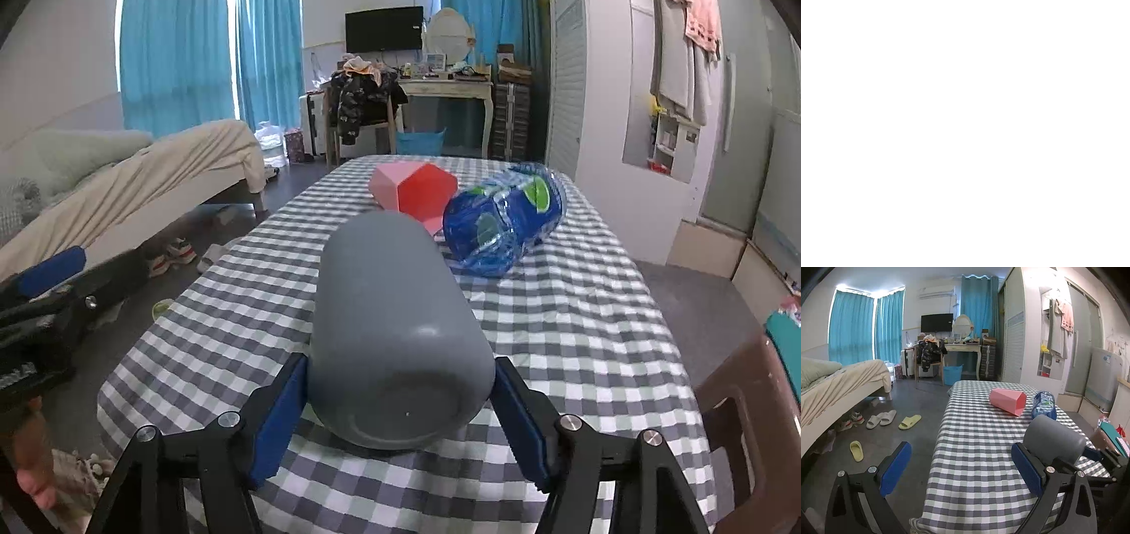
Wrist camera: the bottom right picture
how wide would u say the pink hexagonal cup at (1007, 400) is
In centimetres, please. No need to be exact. 6
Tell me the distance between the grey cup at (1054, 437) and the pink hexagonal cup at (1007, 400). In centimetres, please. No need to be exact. 17
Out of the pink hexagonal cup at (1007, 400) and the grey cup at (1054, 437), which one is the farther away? pink hexagonal cup
